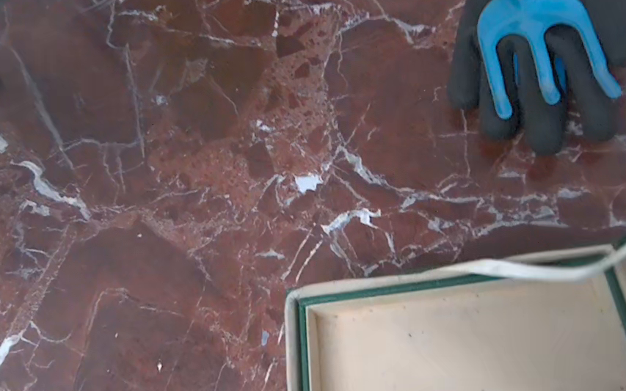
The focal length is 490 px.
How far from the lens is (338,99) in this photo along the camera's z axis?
1.290 feet

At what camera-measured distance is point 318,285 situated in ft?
0.899

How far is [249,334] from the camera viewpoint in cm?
34.2

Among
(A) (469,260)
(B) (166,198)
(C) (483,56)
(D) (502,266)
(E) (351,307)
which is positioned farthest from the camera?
(B) (166,198)

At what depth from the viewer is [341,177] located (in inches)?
14.41

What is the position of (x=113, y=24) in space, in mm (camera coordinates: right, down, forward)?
(-214, -172, 510)

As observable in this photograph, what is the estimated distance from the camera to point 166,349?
35.3 cm

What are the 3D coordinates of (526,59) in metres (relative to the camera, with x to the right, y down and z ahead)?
(0.145, -0.087, 0.333)

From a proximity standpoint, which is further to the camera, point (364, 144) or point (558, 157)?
point (364, 144)

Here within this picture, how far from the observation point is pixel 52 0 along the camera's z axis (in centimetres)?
56.0

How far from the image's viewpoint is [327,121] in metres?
0.388

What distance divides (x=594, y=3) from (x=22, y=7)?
0.600 m

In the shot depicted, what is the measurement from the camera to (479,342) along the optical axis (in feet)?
0.860

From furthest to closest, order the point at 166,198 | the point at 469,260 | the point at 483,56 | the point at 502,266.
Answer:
the point at 166,198 > the point at 483,56 > the point at 469,260 > the point at 502,266

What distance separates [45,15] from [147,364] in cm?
41.2

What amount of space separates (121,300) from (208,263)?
0.240 ft

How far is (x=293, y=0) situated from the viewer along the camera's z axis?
0.448 metres

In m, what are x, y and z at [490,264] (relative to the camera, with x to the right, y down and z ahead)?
(0.089, 0.031, 0.255)

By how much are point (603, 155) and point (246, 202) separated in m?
0.246

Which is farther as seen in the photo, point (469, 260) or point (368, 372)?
point (469, 260)

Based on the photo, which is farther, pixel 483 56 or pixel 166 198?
pixel 166 198

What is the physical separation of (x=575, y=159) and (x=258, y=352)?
23.7cm

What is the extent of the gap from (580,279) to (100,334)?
0.318 m
